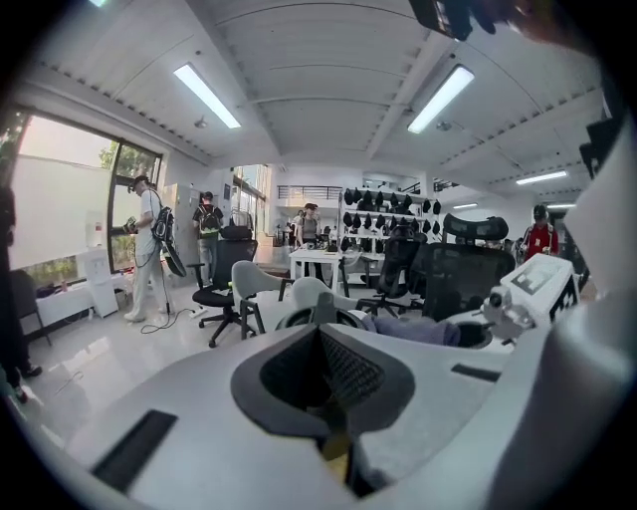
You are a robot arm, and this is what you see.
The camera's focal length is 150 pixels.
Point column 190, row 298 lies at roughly 1.88 meters from the camera.
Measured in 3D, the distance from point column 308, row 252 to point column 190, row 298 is 2.00 meters.
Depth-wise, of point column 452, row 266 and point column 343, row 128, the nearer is point column 452, row 266.
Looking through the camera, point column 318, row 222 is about 2.63 meters away.
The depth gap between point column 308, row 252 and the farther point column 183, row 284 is 0.30 meters.
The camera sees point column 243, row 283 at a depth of 1.02 meters.
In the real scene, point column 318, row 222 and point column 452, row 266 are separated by 2.18 meters, point to point.
